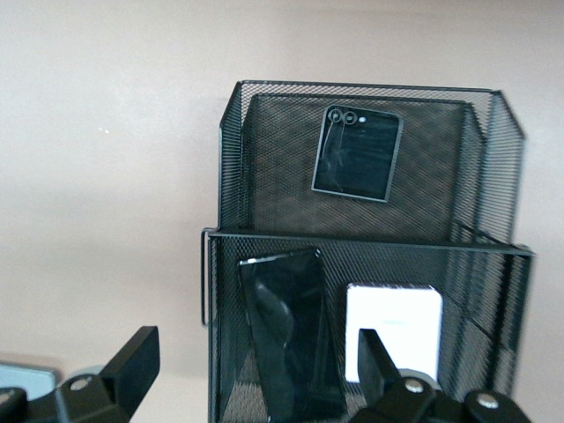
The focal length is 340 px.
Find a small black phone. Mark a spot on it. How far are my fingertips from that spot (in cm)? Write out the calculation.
Where the fingertips would meet: pixel (261, 337), depth: about 16.4 cm
Small black phone: pixel (357, 154), depth: about 32.0 cm
Ahead = object depth - fingertip depth = 32.0 - 16.4 = 15.6 cm
Right of the fingertips: about 7.9 cm
Down from the fingertips: about -11.4 cm
Distance = sqrt(ahead^2 + right^2 + down^2) = sqrt(15.6^2 + 7.9^2 + (-11.4)^2) = 20.9 cm
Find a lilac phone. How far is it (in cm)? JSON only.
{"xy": [394, 330], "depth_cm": 27.8}
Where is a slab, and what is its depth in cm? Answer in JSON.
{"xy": [286, 338], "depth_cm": 29.2}
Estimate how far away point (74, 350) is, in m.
0.467
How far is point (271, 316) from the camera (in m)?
0.292
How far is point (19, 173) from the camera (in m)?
0.438
